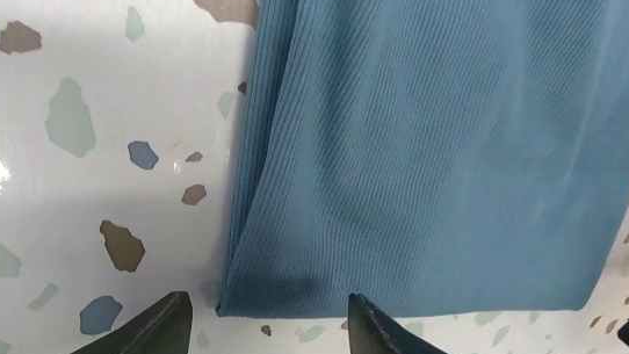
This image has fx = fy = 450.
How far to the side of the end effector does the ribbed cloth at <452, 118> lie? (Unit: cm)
Right 7.2 centimetres
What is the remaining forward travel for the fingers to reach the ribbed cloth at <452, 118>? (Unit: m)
0.069 metres
